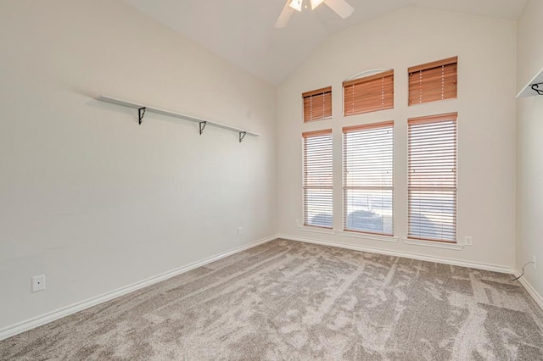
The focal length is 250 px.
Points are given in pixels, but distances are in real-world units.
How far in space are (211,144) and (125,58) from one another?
1445 millimetres

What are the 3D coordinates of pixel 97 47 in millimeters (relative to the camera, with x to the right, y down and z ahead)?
(-1735, -1328, 2467)

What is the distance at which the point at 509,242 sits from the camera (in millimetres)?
3092

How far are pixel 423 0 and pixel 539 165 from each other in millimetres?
2618

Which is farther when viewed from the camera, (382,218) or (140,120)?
(382,218)

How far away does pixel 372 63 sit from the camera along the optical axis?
3.98 m

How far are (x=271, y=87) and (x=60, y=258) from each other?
417 centimetres

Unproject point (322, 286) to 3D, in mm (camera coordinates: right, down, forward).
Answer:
(576, 1195, 2768)

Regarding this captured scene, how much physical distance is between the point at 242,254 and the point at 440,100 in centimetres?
371

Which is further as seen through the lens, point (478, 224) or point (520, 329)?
point (478, 224)

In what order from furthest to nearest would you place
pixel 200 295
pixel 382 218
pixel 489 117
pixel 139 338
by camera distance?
pixel 382 218
pixel 489 117
pixel 200 295
pixel 139 338

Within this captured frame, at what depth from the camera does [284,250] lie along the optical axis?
4.18 metres

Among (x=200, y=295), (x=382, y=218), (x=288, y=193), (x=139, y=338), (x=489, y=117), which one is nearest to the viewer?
(x=139, y=338)

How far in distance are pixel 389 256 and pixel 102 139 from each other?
4.09 m

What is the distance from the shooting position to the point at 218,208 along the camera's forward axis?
3775 millimetres

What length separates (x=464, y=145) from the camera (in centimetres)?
331

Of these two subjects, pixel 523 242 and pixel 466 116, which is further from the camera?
pixel 466 116

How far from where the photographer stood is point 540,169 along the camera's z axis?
2.37 metres

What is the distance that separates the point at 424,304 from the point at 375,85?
321cm

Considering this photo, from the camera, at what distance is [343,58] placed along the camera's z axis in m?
4.25

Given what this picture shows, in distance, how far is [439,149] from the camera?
3.52 metres

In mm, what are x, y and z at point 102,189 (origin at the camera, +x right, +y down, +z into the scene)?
(-1708, 90, 2488)

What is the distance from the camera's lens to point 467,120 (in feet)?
10.8
